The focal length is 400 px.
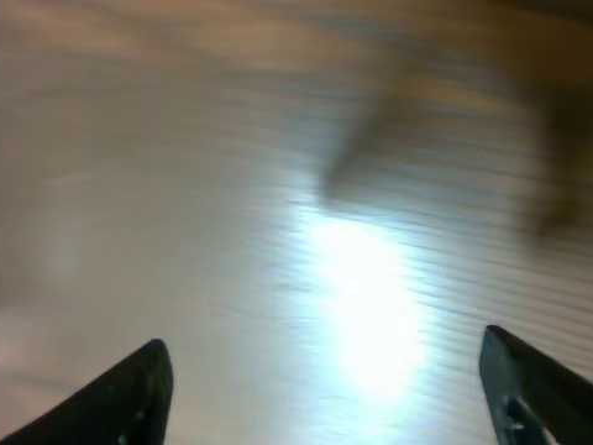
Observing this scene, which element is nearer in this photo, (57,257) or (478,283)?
(478,283)

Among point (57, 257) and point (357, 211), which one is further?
point (57, 257)

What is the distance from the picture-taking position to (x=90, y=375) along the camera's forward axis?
0.220 m

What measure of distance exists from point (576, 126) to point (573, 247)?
32mm

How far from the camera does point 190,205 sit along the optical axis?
0.485 ft

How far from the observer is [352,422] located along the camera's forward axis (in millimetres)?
158

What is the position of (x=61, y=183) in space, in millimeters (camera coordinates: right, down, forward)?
(-98, -16, 171)

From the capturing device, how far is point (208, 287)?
160mm

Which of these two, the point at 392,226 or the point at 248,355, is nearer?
the point at 392,226

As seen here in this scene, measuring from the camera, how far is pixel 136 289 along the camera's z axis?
0.584 feet

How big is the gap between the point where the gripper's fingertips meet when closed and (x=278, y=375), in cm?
7.5

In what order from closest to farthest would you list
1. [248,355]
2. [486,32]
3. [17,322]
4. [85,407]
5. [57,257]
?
1. [85,407]
2. [486,32]
3. [248,355]
4. [57,257]
5. [17,322]

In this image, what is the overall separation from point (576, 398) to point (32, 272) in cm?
22.6

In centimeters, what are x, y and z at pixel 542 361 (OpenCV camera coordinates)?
(4.6, 2.6, 7.3)

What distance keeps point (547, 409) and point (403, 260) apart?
2.39 inches

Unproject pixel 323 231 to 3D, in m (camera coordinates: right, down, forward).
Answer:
(0.009, 0.003, 0.130)

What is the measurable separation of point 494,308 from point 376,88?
73mm

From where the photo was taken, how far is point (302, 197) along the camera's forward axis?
129mm

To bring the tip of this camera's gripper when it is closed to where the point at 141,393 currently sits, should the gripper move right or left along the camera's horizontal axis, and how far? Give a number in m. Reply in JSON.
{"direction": "left", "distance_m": 0.036}

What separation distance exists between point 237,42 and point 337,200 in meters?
0.055

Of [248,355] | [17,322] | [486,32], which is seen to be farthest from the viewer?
[17,322]

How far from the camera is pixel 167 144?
5.57 inches

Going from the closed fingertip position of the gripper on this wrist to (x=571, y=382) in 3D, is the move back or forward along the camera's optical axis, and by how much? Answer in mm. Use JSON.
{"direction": "back", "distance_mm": 29}

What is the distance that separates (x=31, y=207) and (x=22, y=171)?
0.017 meters

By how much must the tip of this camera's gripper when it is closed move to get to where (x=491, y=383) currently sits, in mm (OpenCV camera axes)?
(40, 2, -6)

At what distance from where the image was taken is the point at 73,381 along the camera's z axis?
0.230 m

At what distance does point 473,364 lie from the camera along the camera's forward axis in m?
0.127
